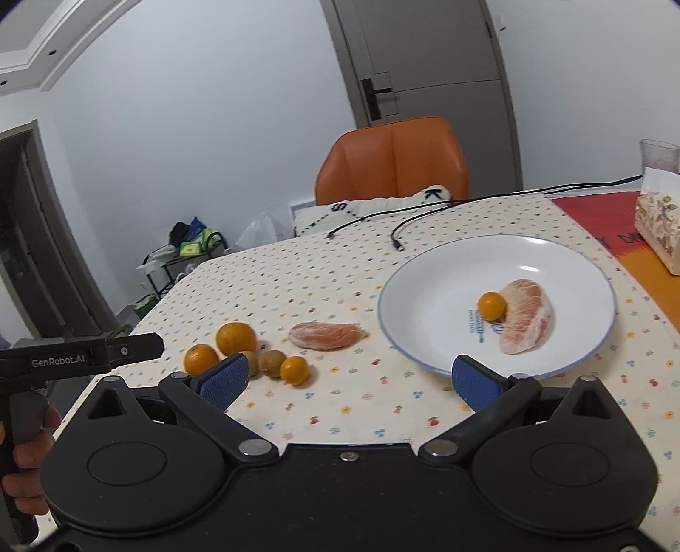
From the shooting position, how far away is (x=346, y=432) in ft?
0.687

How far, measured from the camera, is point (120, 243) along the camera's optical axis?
6.848ft

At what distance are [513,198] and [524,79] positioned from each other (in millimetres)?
1183

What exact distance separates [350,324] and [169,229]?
2.157m

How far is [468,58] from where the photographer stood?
4.305 ft

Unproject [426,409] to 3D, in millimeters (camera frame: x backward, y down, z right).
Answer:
(-209, 92, 55)

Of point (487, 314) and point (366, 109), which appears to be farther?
point (366, 109)

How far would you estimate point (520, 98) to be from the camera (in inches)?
50.11

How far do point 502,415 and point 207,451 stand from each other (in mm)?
67

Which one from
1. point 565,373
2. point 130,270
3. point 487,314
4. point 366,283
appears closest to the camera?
point 565,373

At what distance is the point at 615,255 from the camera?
0.291 metres

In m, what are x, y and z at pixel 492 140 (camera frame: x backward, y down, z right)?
(-1.532, -0.786, 0.804)

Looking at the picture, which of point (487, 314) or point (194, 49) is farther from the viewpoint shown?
point (194, 49)

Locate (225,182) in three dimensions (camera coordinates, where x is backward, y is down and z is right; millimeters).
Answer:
(-1805, -611, -773)

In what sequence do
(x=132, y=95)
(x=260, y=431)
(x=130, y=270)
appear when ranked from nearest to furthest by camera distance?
1. (x=260, y=431)
2. (x=132, y=95)
3. (x=130, y=270)

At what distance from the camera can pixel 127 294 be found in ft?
7.663

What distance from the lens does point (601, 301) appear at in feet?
0.654

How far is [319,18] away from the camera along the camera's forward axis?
1281 mm

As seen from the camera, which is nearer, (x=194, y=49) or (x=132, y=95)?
(x=194, y=49)

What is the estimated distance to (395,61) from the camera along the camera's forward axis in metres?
1.379

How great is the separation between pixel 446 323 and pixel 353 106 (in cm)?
158.8

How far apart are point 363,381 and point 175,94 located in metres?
2.092

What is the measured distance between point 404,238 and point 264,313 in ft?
0.776
